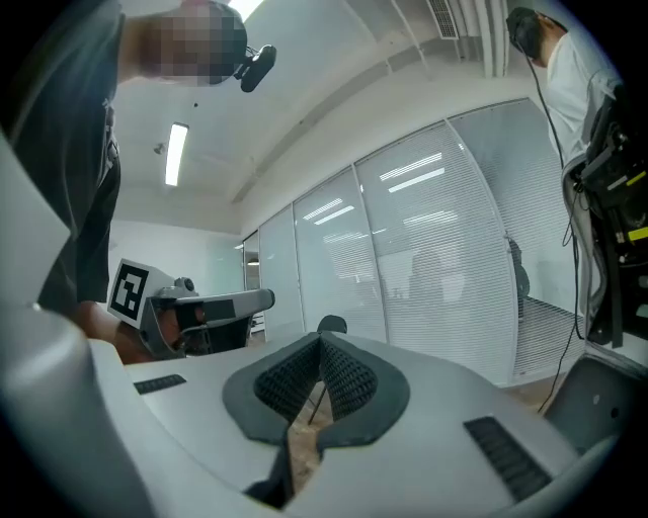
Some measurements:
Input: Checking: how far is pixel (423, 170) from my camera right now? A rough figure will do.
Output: ~1.2m.
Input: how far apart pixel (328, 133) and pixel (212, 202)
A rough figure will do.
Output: ~3.6m.
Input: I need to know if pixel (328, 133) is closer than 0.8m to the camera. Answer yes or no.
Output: No.
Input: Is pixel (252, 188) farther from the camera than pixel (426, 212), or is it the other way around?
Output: Pixel (252, 188).
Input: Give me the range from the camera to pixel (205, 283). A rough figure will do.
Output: ~3.2m.
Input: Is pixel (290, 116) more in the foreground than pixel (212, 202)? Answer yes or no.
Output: Yes.
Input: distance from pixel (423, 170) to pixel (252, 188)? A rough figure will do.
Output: ~4.1m.
